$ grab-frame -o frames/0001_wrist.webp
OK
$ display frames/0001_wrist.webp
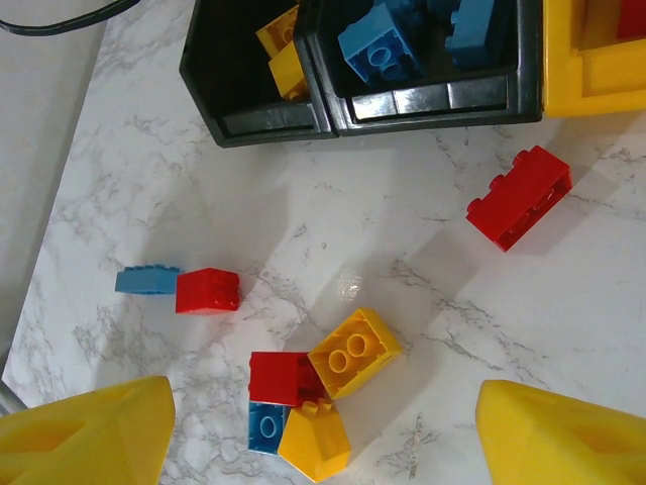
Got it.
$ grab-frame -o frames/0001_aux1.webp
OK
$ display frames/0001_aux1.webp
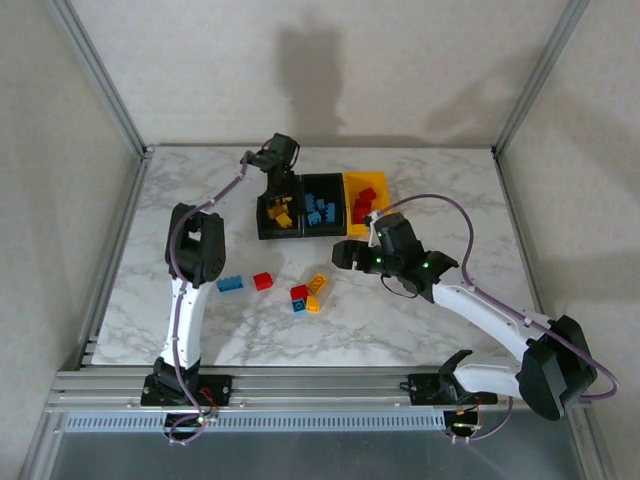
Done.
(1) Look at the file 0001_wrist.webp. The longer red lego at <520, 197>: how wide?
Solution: 4.8 centimetres, roughly.
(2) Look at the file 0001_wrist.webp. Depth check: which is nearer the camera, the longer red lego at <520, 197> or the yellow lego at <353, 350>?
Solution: That's the longer red lego.
